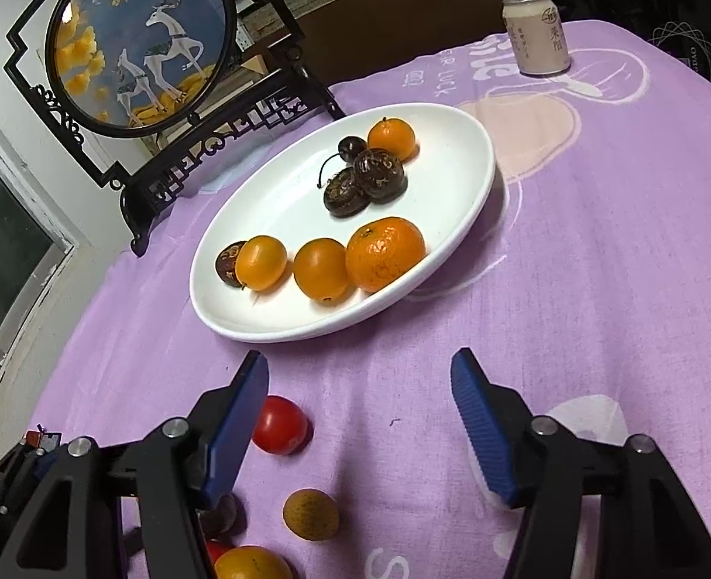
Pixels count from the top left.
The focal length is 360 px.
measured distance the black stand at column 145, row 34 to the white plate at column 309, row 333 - 489 mm
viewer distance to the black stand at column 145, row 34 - 344 mm
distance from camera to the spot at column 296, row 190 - 345 mm
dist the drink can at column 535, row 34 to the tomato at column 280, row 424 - 406 mm
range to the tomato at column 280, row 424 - 166 mm
